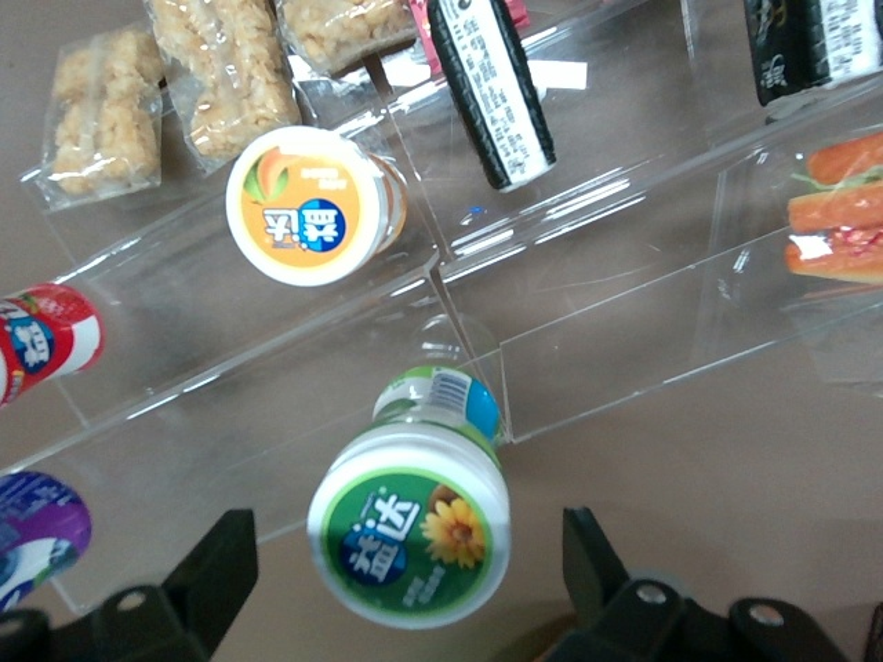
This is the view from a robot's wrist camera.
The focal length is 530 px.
depth of the white round lid ... 13.9 cm
the white round lid width, estimated ... 5.4 cm
distance from the orange gum bottle located at (x=312, y=206) to the white round lid located at (x=410, y=537) ... 11.2 cm
depth reading for the orange gum bottle ... 18.2 cm
